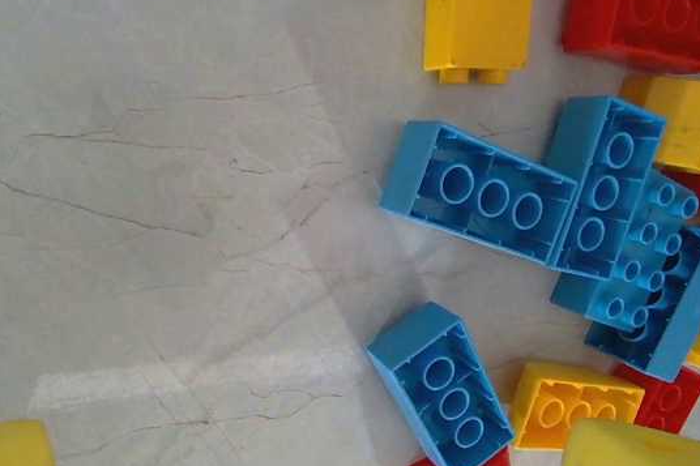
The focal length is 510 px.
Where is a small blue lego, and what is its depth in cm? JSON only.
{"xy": [614, 302], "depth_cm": 20.5}
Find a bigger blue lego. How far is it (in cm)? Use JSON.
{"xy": [429, 364], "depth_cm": 17.9}
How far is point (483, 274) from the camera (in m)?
0.21
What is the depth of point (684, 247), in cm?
21.4
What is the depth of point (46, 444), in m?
0.09
